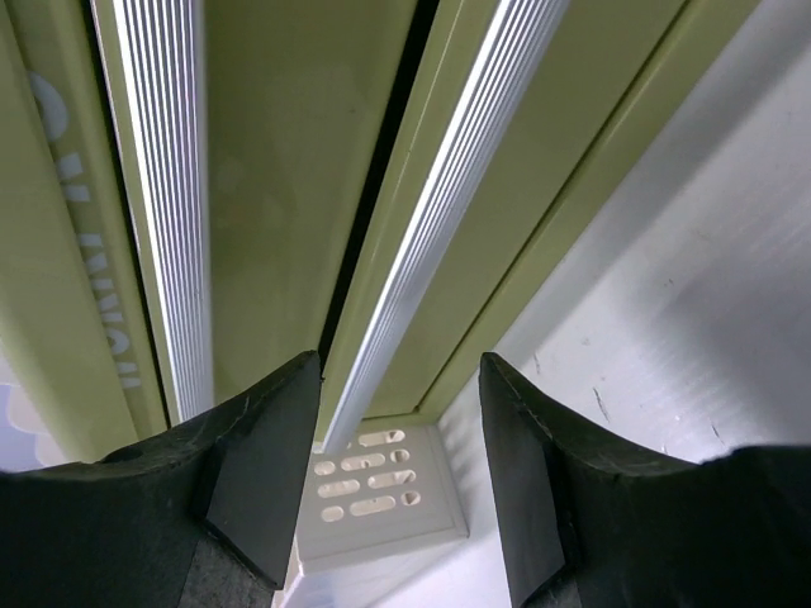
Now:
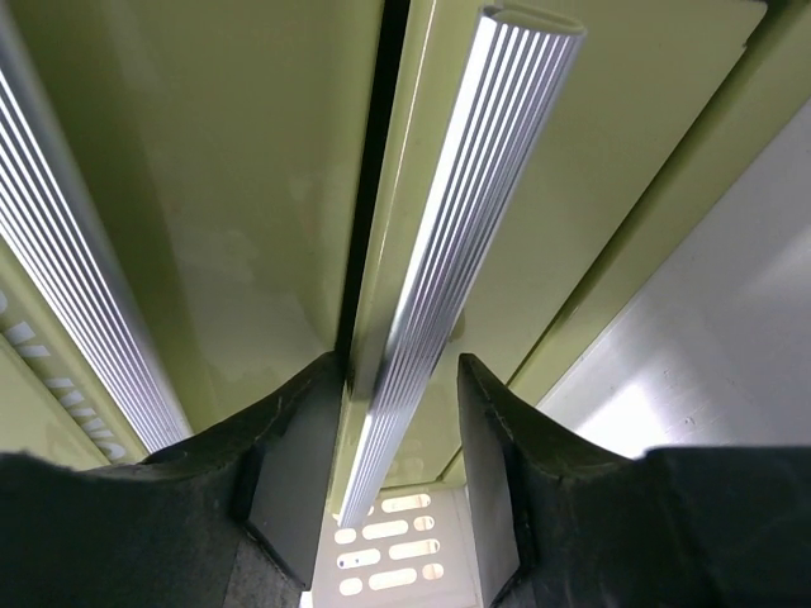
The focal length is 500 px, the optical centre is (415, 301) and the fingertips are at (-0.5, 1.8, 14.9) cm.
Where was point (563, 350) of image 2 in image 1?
[545, 253]
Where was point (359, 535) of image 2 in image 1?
[338, 467]
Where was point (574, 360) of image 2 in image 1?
[556, 262]
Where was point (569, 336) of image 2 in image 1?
[551, 238]
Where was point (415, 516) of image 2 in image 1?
[391, 449]
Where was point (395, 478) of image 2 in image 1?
[372, 410]
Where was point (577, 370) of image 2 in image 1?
[558, 272]
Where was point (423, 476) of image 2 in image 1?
[400, 408]
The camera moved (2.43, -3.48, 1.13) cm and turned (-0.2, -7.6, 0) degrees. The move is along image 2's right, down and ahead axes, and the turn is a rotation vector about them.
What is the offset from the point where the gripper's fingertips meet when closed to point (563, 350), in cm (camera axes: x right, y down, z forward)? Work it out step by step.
Same point in image 1: (545, 253)
Lens distortion: small
Corrected for the turn = (545, 253) rotated by (0.2, 7.6, 0) degrees = (619, 249)
Shift in y = 249 − 350 = -101 px
Pixels from centre = 249 − 301 = -52 px
Depth = (focal length × move down − pixels from centre × move ahead) ÷ shift = (500 × (-3.48) − (-52) × 1.13) ÷ (-101) = (-1740 − (-58.76)) ÷ (-101) = -1681.24 ÷ (-101) = 16.6 cm
Right of the camera = (x − centre x) × depth ÷ focal length = (563 − 415) × 16.6 ÷ 500 = 4.9 cm
Down from the camera = (y − centre y) × depth ÷ focal length = (350 − 301) × 16.6 ÷ 500 = 1.6 cm
Offset = (right, down, depth) − fingertips = (4.9, 1.6, 16.6) − (-0.5, 1.8, 14.9) = (5.4, -0.2, 1.7) cm
Would the fingertips close on that exact spot? no
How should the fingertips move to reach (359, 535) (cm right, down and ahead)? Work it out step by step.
Same point in image 1: (338, 467)
Lens distortion: small
Corrected for the turn = (338, 467) rotated by (0.2, 7.6, 0) degrees = (405, 463)
Shift in y = 463 − 535 = -72 px
Pixels from centre = 463 − 301 = 162 px
Depth = (focal length × move down − pixels from centre × move ahead) ÷ shift = (500 × (-3.48) − 162 × 1.13) ÷ (-72) = (-1740 − 183.06) ÷ (-72) = -1923.06 ÷ (-72) = 26.7 cm
Right of the camera ≈ -3.1 cm
Down from the camera ≈ 12.6 cm
Offset = (right, down, depth) − fingertips = (-3.1, 12.6, 26.7) − (-0.5, 1.8, 14.9) = (-2.6, 10.8, 11.8) cm
Would the fingertips close on that exact spot? no
